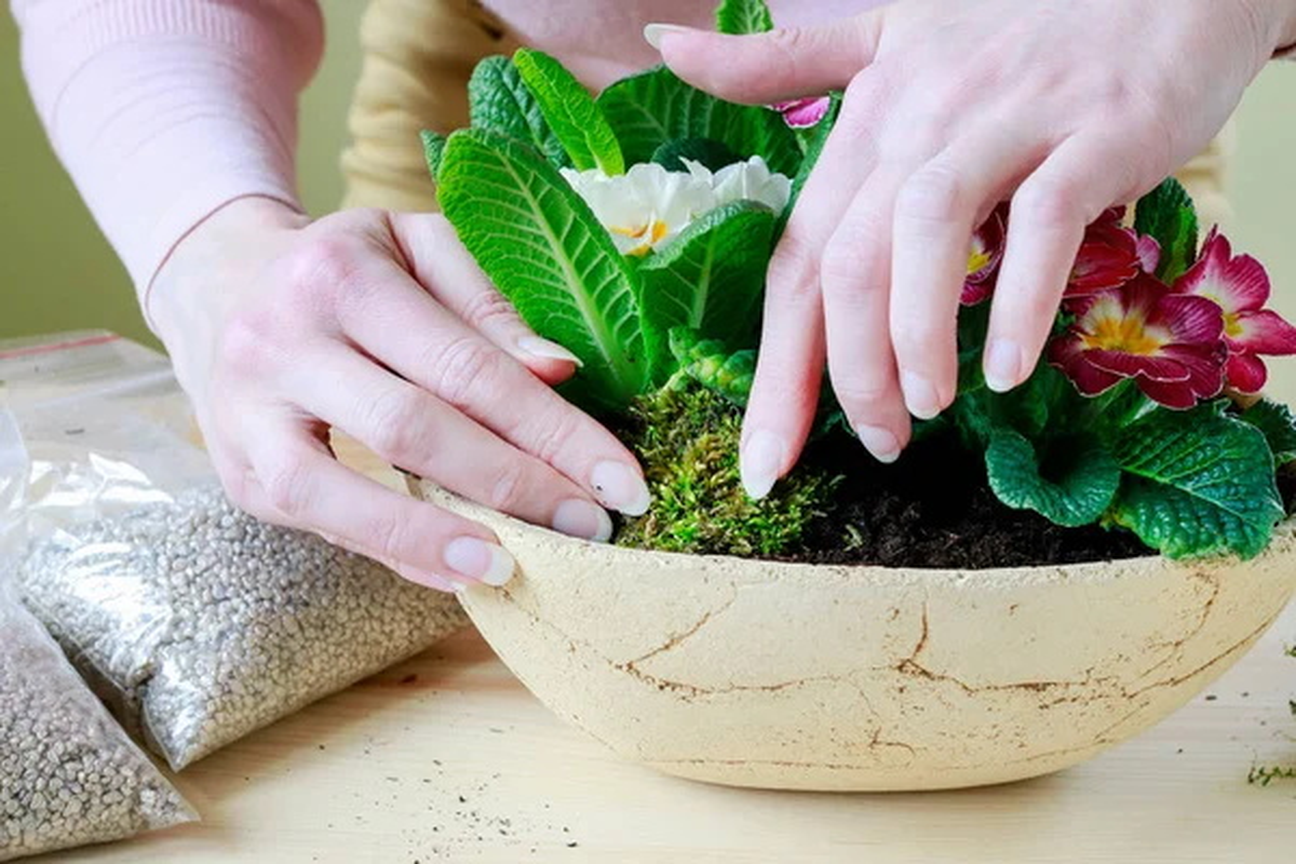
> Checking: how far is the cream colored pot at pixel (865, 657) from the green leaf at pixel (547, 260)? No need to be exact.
~19 centimetres
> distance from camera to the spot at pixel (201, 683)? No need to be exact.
It's roughly 91 centimetres from the lens.
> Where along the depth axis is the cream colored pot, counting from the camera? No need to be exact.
78 centimetres.
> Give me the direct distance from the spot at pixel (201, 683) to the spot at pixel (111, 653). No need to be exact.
That's roughly 6 centimetres.
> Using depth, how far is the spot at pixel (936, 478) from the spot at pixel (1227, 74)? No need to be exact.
approx 18 centimetres
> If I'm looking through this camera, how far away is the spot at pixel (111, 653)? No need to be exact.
I'd say 95 centimetres.
